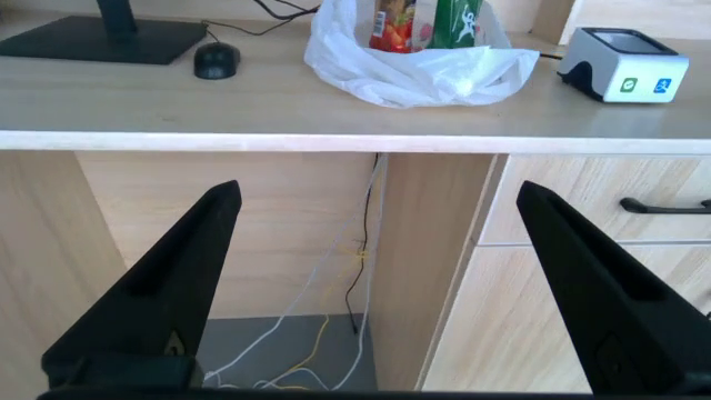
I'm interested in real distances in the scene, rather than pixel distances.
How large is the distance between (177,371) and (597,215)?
494 mm

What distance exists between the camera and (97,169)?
836 millimetres

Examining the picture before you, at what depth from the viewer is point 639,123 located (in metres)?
0.405

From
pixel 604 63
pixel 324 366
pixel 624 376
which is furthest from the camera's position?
pixel 324 366

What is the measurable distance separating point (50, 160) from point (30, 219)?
0.126 metres

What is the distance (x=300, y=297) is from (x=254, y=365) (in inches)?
9.51

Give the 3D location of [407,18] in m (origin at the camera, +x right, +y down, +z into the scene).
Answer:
(0.066, -0.260, 0.500)

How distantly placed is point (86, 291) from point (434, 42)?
955mm

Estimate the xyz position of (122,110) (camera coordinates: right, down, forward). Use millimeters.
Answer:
(-231, -95, 352)

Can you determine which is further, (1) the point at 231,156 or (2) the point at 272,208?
(2) the point at 272,208

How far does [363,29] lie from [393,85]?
203 mm

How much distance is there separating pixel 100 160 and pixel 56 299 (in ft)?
1.039

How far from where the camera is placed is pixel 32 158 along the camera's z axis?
27.51 inches

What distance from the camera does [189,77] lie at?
44.2 cm

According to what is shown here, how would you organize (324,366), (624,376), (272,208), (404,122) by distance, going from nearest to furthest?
(624,376)
(404,122)
(272,208)
(324,366)

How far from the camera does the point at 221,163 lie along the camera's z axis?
0.856 m

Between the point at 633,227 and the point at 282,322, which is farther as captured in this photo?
the point at 282,322

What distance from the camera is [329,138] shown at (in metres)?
0.334

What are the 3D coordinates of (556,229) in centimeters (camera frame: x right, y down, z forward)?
(5.9, 0.7, 11.0)

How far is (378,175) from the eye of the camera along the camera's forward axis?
2.915 ft

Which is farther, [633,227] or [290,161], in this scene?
[290,161]

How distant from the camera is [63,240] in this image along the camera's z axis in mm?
790

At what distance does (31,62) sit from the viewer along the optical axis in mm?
450
